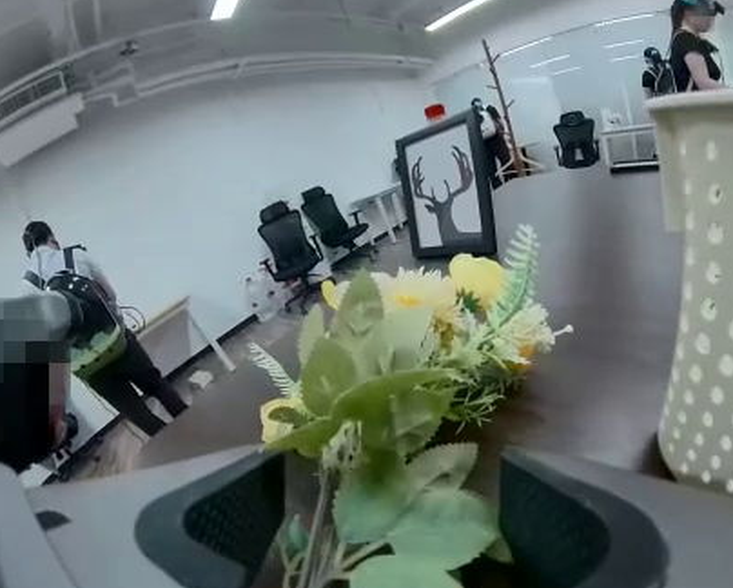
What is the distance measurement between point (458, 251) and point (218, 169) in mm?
3604

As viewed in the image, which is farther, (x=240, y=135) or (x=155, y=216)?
(x=240, y=135)

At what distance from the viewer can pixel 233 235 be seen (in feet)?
10.540

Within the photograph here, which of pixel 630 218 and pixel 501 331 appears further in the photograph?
pixel 630 218

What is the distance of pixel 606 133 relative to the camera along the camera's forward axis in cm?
244.8

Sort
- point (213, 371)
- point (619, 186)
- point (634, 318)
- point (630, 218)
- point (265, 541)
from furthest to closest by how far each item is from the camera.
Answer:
point (213, 371), point (619, 186), point (630, 218), point (634, 318), point (265, 541)

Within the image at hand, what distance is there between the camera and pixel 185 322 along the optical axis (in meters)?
2.818

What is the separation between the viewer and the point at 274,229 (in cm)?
310.9

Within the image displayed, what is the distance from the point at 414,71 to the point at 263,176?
3821 mm

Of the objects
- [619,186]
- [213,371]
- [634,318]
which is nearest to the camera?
[634,318]

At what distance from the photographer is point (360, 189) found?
13.665ft

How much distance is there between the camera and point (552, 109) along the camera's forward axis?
3212 mm

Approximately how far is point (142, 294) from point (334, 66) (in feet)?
13.320

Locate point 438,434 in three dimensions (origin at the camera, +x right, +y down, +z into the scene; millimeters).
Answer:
(43, 86, 151)

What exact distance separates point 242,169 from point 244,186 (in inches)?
8.37

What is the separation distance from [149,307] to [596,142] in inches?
226.37

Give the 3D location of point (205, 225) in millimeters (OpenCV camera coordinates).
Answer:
(-1900, -822, 3030)

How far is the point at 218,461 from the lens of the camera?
0.207 feet

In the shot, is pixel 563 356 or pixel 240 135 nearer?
pixel 563 356

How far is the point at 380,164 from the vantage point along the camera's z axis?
4.335 m

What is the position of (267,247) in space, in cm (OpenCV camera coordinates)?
(-126.9, -60.1, 345.8)

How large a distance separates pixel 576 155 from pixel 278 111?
3932 millimetres

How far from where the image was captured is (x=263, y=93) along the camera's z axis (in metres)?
3.253
